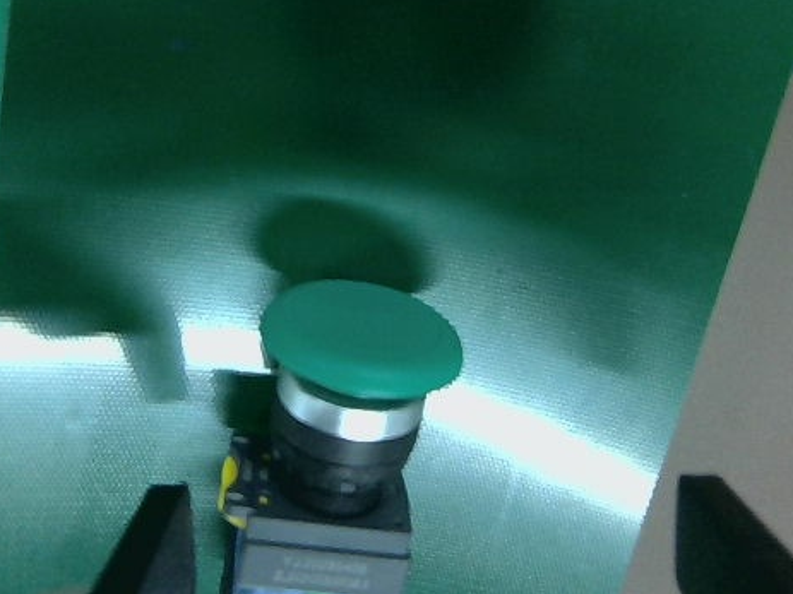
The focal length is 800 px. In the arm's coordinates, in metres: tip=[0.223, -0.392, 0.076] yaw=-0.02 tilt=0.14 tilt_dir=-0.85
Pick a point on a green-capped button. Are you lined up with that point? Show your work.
Green-capped button: pixel (360, 339)
Where the gripper would land: (419, 467)
Gap right in the image ≈ -0.014 m
Gap up in the image ≈ 0.040 m
Image right, in the arm's axes = (cos(yaw), sin(yaw)) = (cos(-0.02), sin(-0.02)) = (1.000, -0.020)
Image up, in the arm's axes = (-sin(yaw), cos(yaw)) = (0.020, 1.000)
Move = gap right * image right + gap up * image up = -0.014 * (1.000, -0.020) + 0.040 * (0.020, 1.000) = (-0.013, 0.040) m
Goal = tip + move = (0.223, -0.392) + (-0.013, 0.040) = (0.210, -0.352) m
Length of the move = sqrt((-0.013)^2 + 0.040^2) = 0.042 m
Lined up (within 0.02 m)? 0.042 >= 0.02, so no
